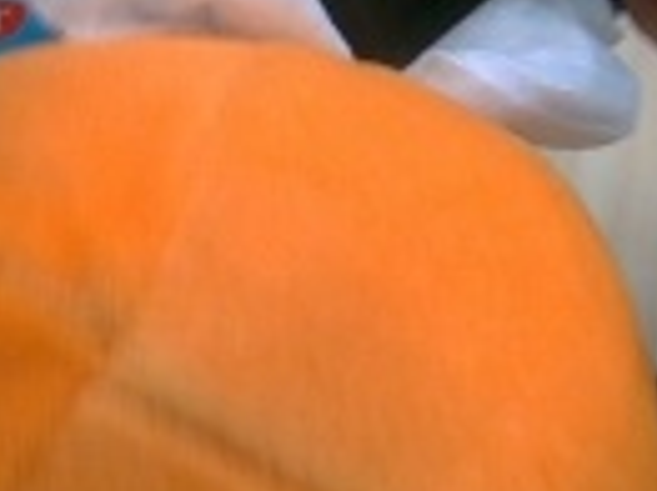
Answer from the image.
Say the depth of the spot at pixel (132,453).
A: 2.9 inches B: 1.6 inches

A

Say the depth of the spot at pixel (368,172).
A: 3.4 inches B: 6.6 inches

A

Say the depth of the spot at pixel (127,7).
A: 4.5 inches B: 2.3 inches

A

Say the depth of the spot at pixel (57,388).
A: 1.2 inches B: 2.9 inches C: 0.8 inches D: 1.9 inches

B

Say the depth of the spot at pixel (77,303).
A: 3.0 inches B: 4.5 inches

A

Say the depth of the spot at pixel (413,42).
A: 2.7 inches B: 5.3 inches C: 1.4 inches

B

